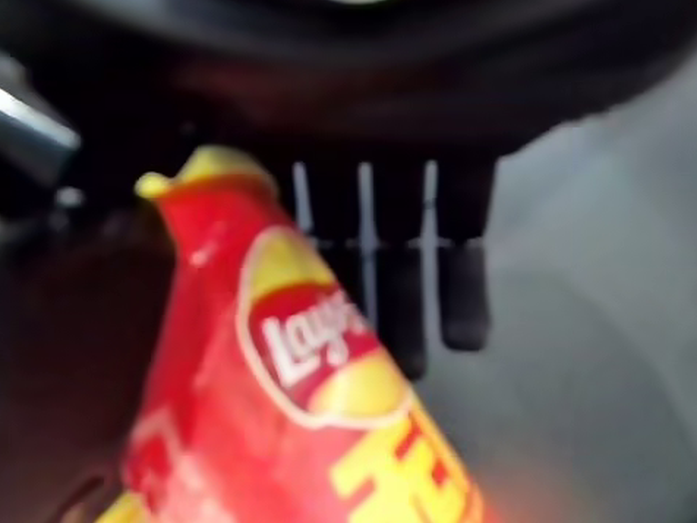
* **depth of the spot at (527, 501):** 0.222 m
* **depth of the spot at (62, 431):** 0.065 m
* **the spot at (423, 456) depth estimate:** 0.083 m
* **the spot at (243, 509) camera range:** 0.074 m
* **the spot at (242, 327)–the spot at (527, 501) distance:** 0.215 m
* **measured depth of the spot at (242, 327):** 0.076 m
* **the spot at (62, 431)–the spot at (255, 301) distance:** 0.032 m
